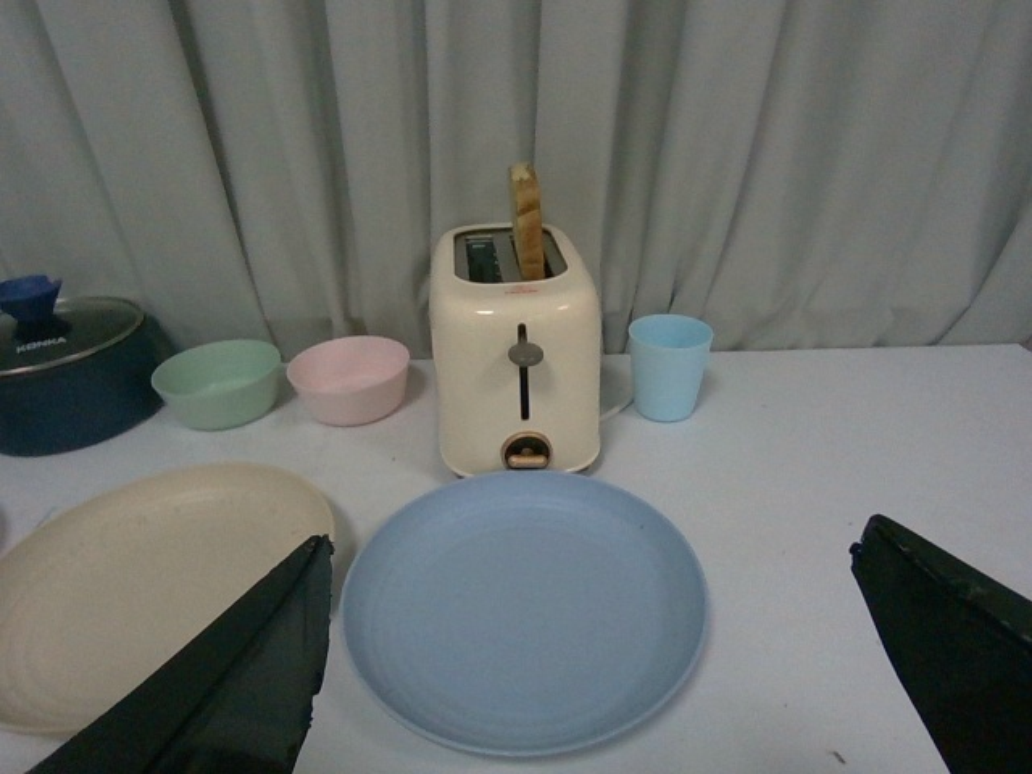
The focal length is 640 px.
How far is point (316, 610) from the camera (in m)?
0.09
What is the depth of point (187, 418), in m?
0.60
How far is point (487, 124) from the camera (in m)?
0.58
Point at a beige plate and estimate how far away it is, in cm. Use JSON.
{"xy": [139, 581], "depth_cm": 44.1}
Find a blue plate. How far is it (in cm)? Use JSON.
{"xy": [524, 611], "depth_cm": 40.9}
